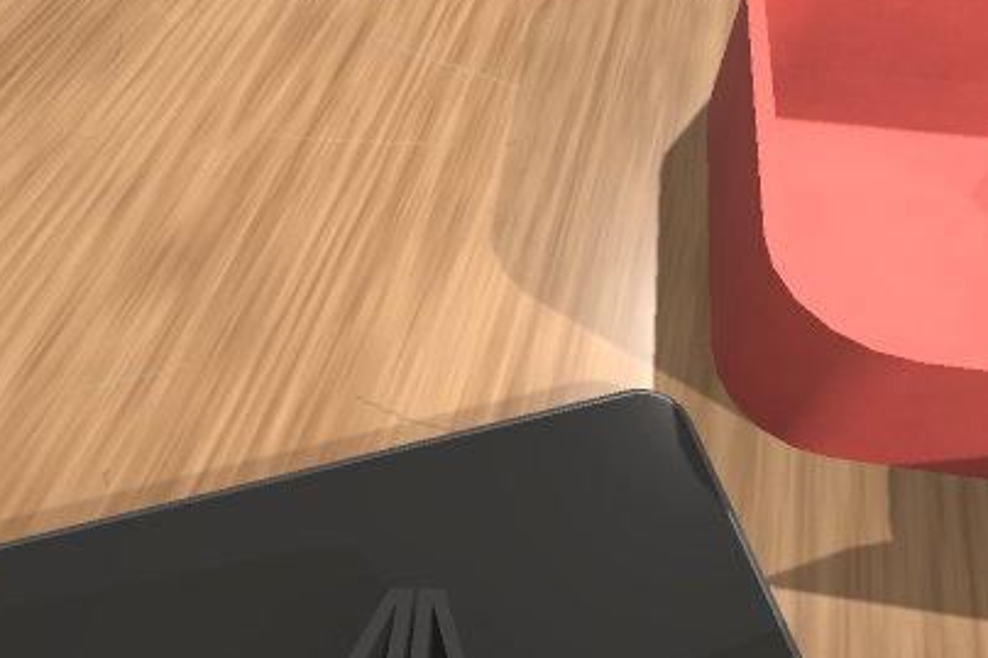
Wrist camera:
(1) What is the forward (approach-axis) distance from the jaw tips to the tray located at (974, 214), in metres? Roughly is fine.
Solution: 0.08m
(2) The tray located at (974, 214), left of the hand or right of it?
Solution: right
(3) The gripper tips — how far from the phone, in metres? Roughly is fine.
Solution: 0.03m
